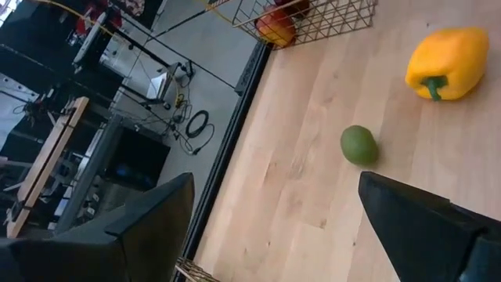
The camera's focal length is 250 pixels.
True or false: from the camera, it is false that the smooth green oval fruit at (358, 146) is left of the yellow pepper at (446, 67)?
[A] true [B] false
B
Tapping the yellow pepper at (446, 67) on its left side as the camera sees it: will that move the yellow pepper at (446, 67) away from the smooth green oval fruit at (358, 146)?
[A] yes [B] no
A
If the items were listed from top to bottom as they appear in the image, would the smooth green oval fruit at (358, 146) come after the yellow pepper at (446, 67)?
[A] no [B] yes
B
